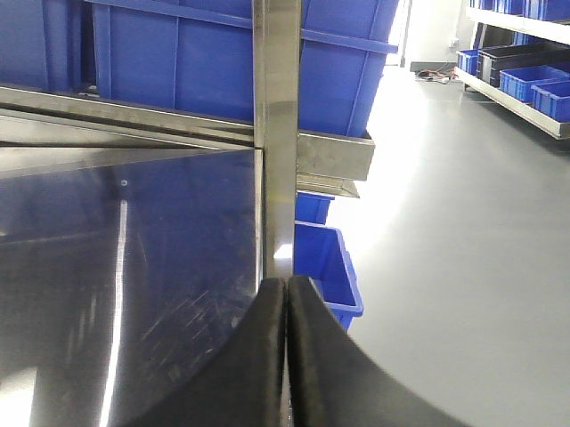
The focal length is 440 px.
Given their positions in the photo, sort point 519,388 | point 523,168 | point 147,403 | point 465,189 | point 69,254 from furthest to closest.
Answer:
point 523,168
point 465,189
point 519,388
point 69,254
point 147,403

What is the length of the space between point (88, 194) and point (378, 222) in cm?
167.2

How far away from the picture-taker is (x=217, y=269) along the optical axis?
1.295 feet

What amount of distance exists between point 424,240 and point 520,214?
574 mm

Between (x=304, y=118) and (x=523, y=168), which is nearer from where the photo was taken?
(x=304, y=118)

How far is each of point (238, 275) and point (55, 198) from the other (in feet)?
0.87

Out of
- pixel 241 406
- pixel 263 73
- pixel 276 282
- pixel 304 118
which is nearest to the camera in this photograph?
pixel 241 406

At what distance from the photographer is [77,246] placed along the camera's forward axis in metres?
0.42

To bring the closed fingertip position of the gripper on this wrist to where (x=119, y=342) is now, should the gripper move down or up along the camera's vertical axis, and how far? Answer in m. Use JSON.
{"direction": "down", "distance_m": 0.071}

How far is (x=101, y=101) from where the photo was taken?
679mm

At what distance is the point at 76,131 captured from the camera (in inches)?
26.11

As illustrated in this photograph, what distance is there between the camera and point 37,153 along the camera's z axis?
634mm

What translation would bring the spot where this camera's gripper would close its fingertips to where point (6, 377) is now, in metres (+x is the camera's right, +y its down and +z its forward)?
(-0.176, 0.083, 0.160)

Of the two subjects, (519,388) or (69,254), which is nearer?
(69,254)

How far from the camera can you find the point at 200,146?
68.2 centimetres

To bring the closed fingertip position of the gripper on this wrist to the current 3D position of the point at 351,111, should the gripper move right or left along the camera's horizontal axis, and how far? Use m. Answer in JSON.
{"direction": "right", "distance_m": 0.111}

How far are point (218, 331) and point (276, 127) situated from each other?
0.38 meters

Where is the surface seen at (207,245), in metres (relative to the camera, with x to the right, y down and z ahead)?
(-0.076, 0.045, 0.430)

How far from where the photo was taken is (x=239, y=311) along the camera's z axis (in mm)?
344

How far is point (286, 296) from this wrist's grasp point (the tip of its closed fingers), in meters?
0.02

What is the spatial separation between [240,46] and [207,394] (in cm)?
67.7

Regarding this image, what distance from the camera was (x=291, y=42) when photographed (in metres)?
0.59

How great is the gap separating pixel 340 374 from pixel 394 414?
0.044ft

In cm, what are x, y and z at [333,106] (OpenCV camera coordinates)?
(8.1, -15.5, 73.6)

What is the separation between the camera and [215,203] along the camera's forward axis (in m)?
0.51

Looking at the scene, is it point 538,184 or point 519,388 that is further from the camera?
point 538,184

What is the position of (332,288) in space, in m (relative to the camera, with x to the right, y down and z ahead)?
(0.126, 0.239, 1.168)
